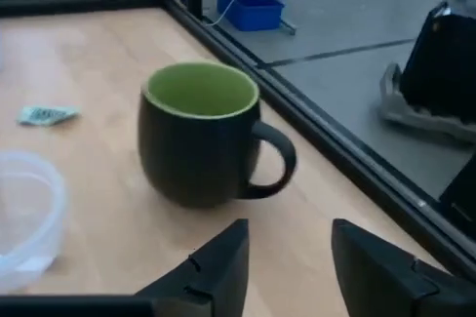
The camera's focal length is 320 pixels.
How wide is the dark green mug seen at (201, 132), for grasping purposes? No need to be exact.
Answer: 0.10 m
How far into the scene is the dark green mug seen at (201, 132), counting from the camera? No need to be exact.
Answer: 0.22 m
